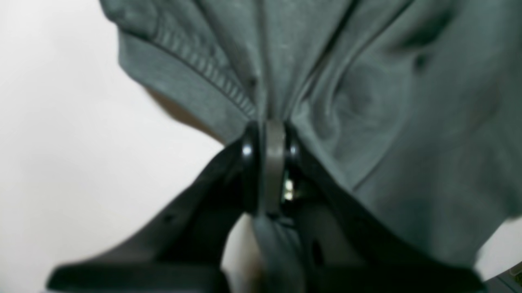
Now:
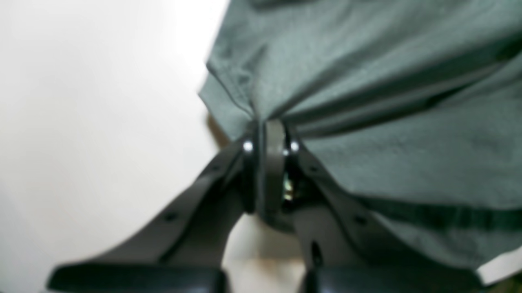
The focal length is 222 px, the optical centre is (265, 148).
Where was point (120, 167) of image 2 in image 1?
[13, 206]
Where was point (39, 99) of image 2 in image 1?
out of view
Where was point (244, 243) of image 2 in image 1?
hidden
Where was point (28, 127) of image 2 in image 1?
out of view
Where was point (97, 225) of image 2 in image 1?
[15, 273]
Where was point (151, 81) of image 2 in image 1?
[11, 90]
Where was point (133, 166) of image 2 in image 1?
[27, 203]
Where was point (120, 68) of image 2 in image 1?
out of view
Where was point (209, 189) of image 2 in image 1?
on the gripper
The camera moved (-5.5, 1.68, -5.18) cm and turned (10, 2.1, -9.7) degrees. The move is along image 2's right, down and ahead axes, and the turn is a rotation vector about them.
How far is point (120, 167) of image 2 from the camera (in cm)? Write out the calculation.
In image 1: (13, 206)
Lens distortion: too large to triangulate
Depth by eye ≈ 17.7 cm
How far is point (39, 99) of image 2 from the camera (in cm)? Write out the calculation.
In image 1: out of view, so can't triangulate
Depth by eye ≈ 17.7 cm
